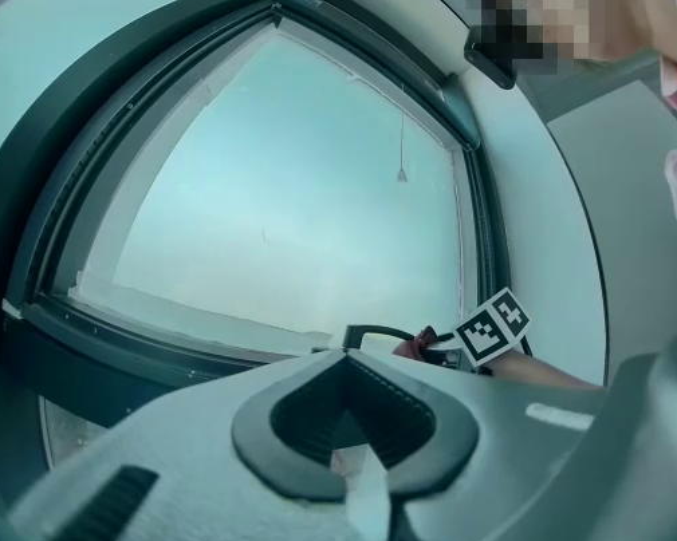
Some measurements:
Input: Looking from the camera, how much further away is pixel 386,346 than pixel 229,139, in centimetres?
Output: Approx. 9.8 centimeters.
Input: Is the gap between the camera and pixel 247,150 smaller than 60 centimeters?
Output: Yes.
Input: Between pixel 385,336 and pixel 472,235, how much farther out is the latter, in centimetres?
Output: Approx. 18.0 centimeters.
